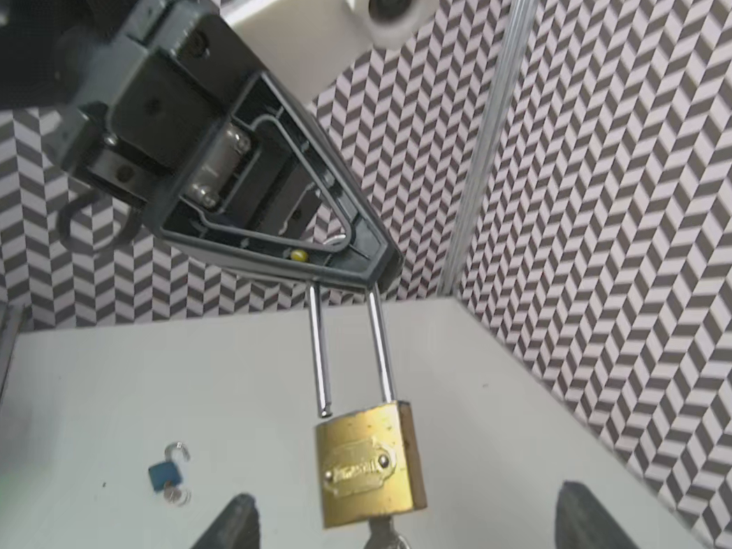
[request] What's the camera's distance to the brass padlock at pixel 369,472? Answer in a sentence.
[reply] The brass padlock at pixel 369,472 lies at roughly 11.9 cm from the camera.
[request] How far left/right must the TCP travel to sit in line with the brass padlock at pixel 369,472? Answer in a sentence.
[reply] The sideways correction needed to align the end effector with the brass padlock at pixel 369,472 is 0.5 cm to the left.
